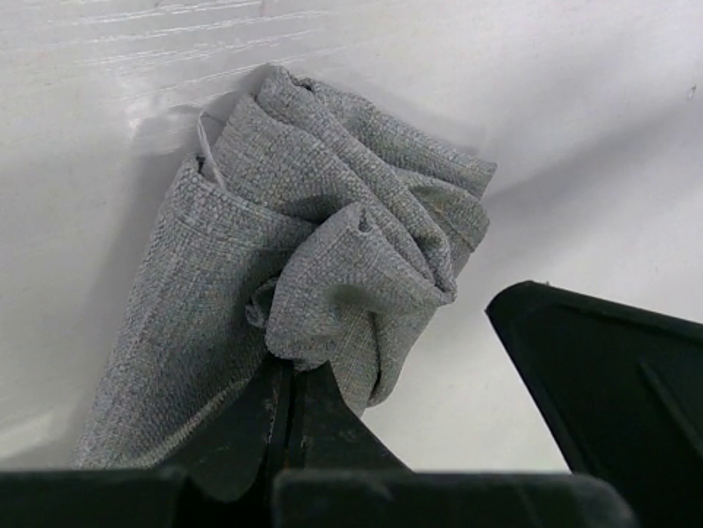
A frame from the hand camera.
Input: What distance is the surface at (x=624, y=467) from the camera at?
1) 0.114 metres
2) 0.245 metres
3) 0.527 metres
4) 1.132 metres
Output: 1)
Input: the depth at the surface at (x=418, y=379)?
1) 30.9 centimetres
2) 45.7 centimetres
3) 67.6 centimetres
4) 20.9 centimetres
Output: 4)
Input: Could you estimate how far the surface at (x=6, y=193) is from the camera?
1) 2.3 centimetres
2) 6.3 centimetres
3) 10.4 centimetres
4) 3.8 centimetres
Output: 3)
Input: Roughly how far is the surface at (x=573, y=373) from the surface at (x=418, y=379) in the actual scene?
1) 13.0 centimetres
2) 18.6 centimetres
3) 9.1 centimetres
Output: 3)
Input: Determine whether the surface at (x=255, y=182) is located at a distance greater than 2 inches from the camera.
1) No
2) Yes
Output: 2)
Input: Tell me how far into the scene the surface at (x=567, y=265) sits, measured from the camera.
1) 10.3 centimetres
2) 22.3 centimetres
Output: 2)
